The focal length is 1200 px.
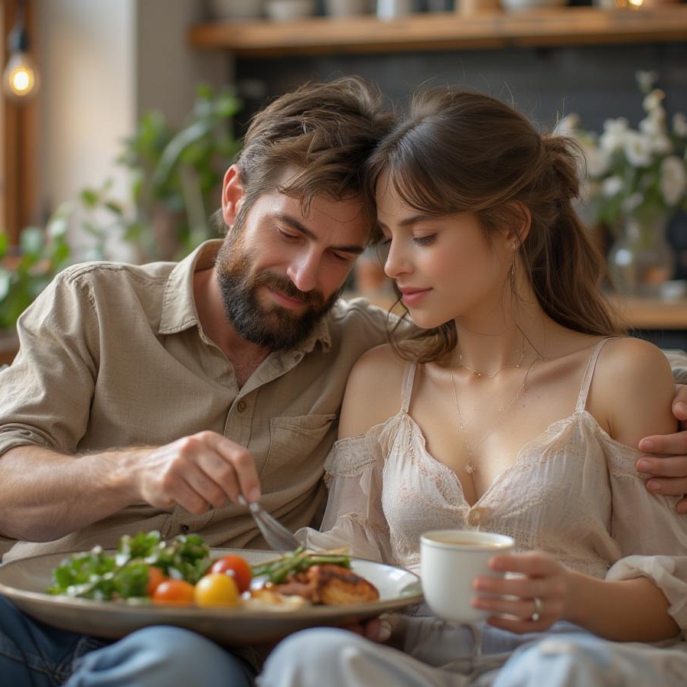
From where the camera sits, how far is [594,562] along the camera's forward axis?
1.79 m

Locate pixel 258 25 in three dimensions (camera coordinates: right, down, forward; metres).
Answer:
(-0.33, -1.25, 4.69)

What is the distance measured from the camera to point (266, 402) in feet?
6.92

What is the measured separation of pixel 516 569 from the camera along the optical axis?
1408 mm

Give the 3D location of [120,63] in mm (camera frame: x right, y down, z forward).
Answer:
(-843, -1056, 4514)

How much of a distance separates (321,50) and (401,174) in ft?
10.3

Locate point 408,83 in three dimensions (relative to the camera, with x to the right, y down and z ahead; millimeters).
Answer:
(266, -1059, 4861)

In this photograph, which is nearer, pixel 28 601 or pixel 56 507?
pixel 28 601

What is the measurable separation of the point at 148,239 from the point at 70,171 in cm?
51

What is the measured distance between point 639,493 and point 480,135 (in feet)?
1.98

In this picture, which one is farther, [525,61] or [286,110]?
[525,61]

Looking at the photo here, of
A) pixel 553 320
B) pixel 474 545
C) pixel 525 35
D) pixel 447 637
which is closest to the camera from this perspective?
pixel 474 545

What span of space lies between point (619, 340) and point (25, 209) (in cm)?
326

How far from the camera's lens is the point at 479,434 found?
76.7 inches

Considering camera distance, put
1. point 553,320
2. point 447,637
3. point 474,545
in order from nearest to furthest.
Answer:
point 474,545 → point 447,637 → point 553,320

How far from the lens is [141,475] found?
1660 mm

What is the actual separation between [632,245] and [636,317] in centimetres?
38

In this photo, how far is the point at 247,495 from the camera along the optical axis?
5.12 feet

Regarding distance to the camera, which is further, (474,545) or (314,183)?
(314,183)

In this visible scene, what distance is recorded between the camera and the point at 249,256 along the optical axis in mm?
2099

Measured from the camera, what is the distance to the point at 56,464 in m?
1.80

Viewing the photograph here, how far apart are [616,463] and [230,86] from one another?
3.63 metres

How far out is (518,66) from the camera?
471 centimetres
